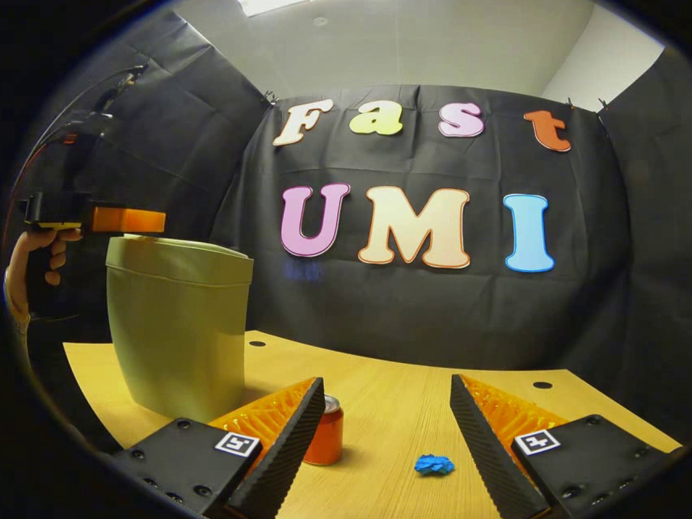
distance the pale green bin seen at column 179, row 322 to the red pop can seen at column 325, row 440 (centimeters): 23
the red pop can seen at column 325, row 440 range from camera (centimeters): 24
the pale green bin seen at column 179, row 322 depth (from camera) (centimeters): 26
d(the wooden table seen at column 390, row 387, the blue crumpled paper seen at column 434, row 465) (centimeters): 32
